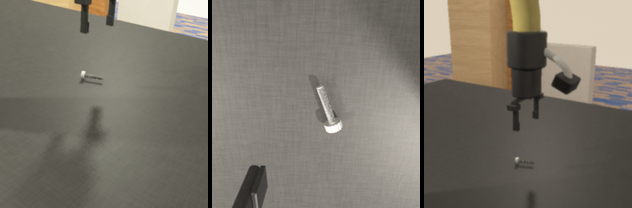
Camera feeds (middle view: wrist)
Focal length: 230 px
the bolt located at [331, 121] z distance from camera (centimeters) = 18
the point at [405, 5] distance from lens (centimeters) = 16
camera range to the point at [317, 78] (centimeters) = 18
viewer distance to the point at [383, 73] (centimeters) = 18
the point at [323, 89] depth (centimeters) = 17
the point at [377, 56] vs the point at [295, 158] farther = point at [295, 158]
